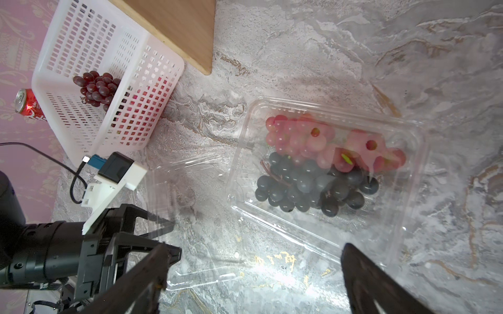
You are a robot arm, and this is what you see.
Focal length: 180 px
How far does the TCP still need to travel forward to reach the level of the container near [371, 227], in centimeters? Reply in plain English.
The remaining forward travel before the fingers are even with the container near [371, 227] is 8.3 cm.
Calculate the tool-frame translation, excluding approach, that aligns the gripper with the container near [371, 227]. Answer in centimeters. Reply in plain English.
The alignment correction needed for the container near [371, 227] in the gripper's own frame is 13.4 cm right and 7.1 cm down.
